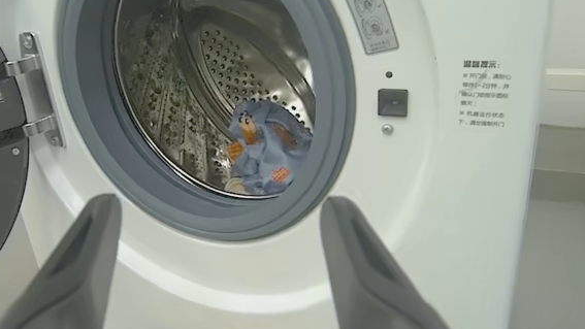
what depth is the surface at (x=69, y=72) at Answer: 0.531 m
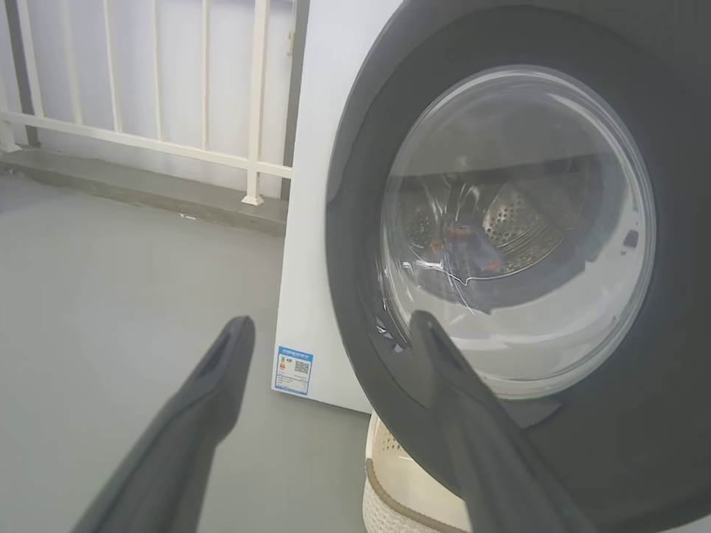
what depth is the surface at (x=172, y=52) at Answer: 1.300 m
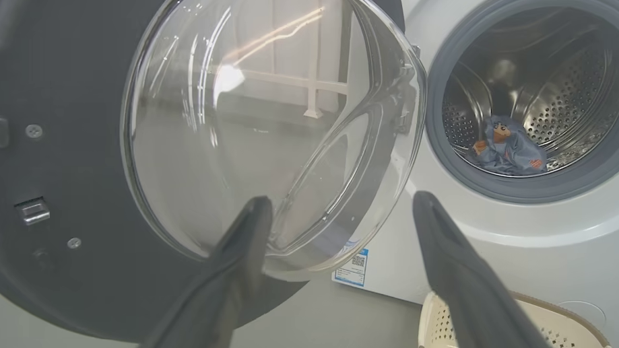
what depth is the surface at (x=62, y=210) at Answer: 0.215 m
